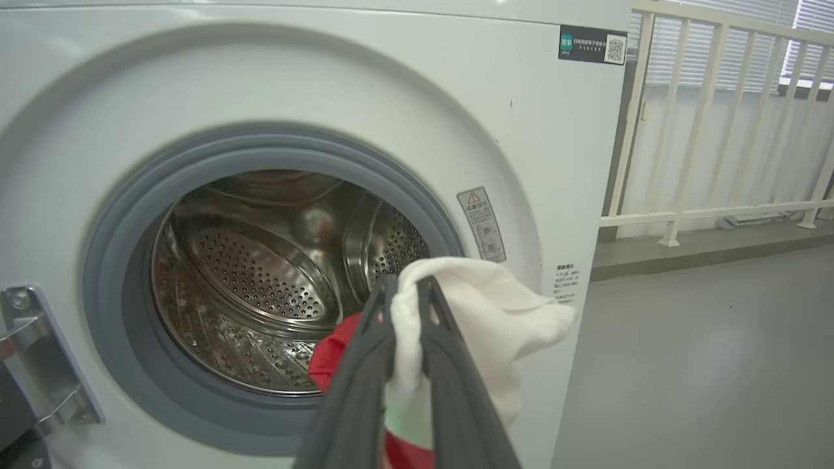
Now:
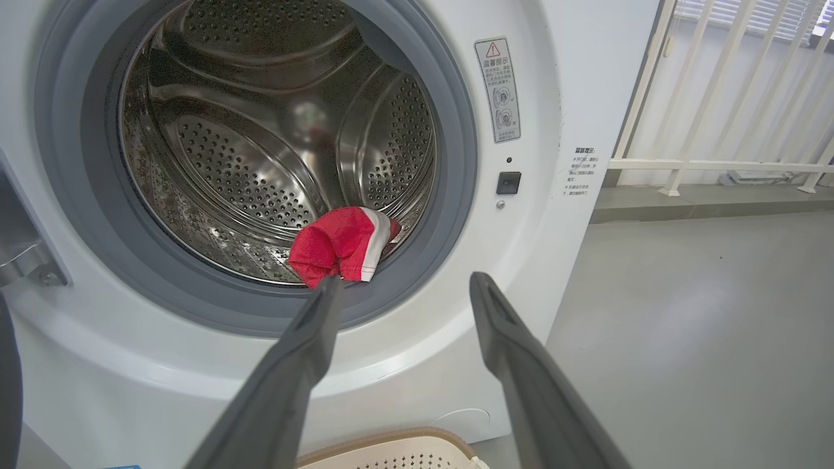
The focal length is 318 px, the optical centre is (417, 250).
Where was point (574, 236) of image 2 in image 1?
[568, 338]
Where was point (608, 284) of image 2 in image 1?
[621, 346]
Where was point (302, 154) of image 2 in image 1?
[311, 253]
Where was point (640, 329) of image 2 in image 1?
[660, 396]
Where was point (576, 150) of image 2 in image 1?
[557, 267]
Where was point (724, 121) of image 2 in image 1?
[710, 171]
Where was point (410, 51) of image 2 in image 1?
[402, 208]
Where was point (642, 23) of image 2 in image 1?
[600, 162]
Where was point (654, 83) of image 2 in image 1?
[636, 144]
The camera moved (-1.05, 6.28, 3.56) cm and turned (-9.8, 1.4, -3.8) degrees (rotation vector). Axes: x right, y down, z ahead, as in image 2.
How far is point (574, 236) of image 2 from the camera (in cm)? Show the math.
Match in image 1: (568, 338)
Lens distortion: small
With the camera's turn undone = (568, 338) rotated by (9.8, -1.4, 3.8) degrees = (550, 290)
Disparity in y = 290 - 236 = 54 px
Pixels from centre = 290 - 250 = 40 px
Depth = (focal length * move down - pixels from centre * move ahead) / disparity = (318 * 6.28 - 40 * 3.56) / 54 = (1997.04 - 142.4) / 54 = 1854.64 / 54 = 34.3 cm
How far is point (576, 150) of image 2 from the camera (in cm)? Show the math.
Match in image 1: (557, 267)
Lens distortion: small
With the camera's turn undone = (557, 267) rotated by (9.8, -1.4, 3.8) degrees = (549, 222)
Disparity in y = 222 - 150 = 72 px
Pixels from centre = 222 - 250 = -28 px
Depth = (focal length * move down - pixels from centre * move ahead) / disparity = (318 * 6.28 - (-28) * 3.56) / 72 = (1997.04 - (-99.68)) / 72 = 2096.72 / 72 = 29.1 cm
